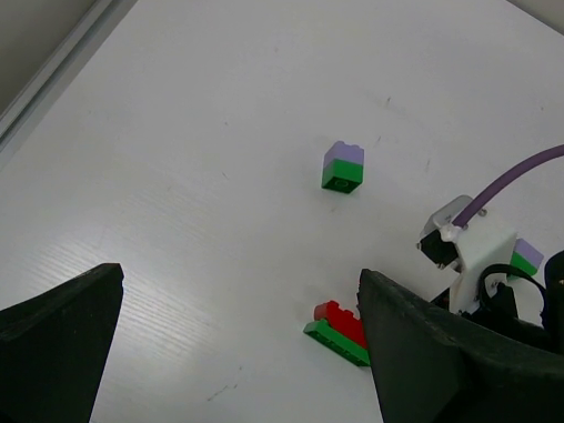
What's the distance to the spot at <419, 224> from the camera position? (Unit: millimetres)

475 millimetres from the camera.

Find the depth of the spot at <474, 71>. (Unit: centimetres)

Maybe 57 centimetres.

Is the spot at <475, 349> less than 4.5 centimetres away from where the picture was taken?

No.

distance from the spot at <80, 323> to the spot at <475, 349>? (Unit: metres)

0.09 metres

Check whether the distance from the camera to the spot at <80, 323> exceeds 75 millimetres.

Yes.

